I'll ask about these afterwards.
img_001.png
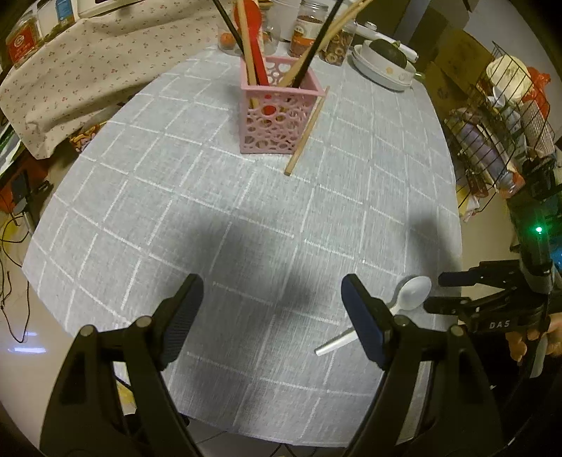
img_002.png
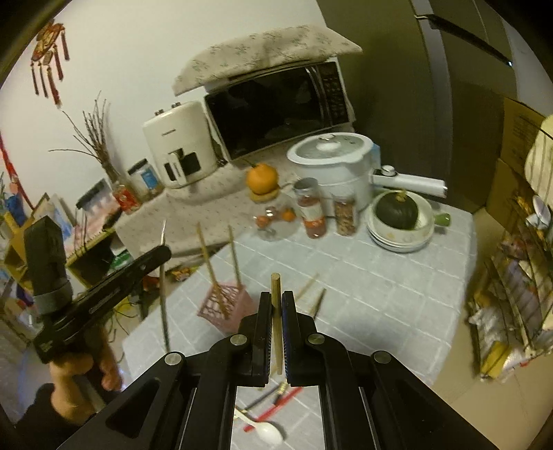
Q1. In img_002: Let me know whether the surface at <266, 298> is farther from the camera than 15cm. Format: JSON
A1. {"value": false}

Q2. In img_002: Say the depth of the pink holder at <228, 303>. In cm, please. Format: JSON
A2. {"value_cm": 38.2}

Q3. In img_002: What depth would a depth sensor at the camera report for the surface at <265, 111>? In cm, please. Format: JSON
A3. {"value_cm": 55.7}

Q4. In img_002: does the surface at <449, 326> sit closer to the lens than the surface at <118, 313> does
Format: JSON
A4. {"value": true}

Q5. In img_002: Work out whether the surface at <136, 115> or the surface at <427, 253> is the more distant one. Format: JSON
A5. {"value": "surface at <136, 115>"}

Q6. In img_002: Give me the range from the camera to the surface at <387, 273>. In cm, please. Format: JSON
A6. {"value_cm": 39.6}

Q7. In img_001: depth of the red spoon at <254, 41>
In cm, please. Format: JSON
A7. {"value_cm": 15.5}

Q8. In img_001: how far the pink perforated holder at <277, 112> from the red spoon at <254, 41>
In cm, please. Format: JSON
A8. {"value_cm": 8.0}

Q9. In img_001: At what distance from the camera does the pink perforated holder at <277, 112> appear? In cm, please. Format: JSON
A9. {"value_cm": 18.8}

